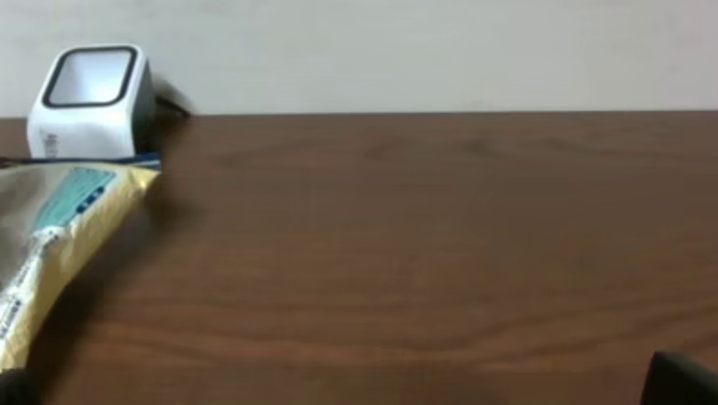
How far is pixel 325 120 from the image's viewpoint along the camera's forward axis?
0.595 metres

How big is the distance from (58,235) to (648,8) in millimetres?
529

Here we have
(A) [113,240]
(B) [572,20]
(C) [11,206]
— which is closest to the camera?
(C) [11,206]

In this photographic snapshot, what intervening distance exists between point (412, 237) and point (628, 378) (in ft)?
0.537

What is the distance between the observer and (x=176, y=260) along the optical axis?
40.0cm

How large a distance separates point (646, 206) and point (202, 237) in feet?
1.086

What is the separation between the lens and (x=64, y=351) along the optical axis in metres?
0.329

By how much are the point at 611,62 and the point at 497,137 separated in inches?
5.45

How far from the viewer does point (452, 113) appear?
0.606 metres

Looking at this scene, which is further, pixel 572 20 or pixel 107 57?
pixel 572 20

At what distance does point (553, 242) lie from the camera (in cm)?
41.3

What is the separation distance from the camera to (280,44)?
0.573 m

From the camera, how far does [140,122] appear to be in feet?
1.631

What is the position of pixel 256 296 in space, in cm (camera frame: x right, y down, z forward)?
(-6.5, 5.9, 36.7)

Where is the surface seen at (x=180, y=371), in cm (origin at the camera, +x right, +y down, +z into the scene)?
(-9.7, 9.2, 31.5)

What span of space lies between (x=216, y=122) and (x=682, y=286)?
437 millimetres

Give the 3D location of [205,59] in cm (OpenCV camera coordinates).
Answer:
(-15.4, -14.4, 58.2)

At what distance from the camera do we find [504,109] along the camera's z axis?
1.988 ft

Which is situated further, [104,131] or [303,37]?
[303,37]

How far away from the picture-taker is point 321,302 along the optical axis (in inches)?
14.23

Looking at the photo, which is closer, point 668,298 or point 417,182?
point 668,298

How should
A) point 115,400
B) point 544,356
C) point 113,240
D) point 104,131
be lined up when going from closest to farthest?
point 115,400 < point 544,356 < point 113,240 < point 104,131

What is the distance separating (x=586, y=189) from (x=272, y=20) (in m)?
0.322
